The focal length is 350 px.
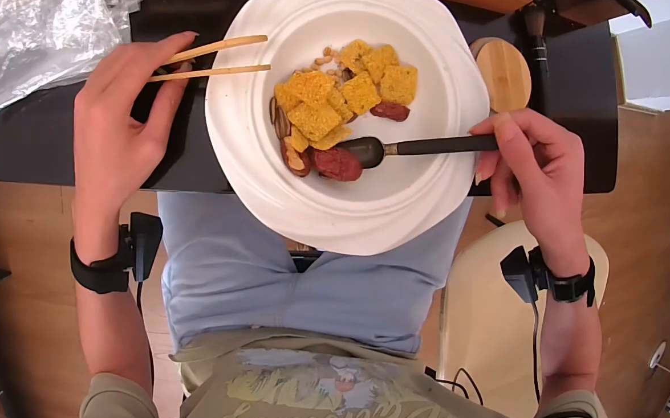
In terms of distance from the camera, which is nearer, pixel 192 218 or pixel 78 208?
pixel 78 208

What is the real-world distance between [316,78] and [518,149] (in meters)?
0.159

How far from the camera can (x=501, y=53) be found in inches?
11.45

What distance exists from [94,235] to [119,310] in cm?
10.1

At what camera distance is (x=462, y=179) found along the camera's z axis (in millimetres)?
271

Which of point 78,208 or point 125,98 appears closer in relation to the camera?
point 125,98

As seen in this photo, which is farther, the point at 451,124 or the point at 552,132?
the point at 451,124

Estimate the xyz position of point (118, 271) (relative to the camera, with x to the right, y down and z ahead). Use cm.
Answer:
(-18.3, 5.9, 25.8)

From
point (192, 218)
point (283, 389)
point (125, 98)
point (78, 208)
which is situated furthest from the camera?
point (192, 218)

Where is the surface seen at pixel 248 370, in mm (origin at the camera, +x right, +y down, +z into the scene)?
(-83, 170, 328)

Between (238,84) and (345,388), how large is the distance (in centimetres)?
28.4

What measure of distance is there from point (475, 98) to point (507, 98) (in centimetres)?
6.5

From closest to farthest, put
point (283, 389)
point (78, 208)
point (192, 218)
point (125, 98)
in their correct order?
point (125, 98) → point (78, 208) → point (283, 389) → point (192, 218)

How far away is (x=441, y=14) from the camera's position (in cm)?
24.3

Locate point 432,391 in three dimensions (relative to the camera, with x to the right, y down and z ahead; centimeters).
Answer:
(11.0, 20.0, 33.7)

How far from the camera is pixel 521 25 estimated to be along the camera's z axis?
1.042 ft

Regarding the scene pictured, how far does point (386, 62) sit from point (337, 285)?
297 mm

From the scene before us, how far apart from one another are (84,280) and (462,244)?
2.109 feet

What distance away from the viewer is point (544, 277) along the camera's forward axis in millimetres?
302

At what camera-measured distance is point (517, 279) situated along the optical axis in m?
0.316

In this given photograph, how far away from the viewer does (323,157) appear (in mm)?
253

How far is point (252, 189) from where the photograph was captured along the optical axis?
238mm

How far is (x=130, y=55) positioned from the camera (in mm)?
187
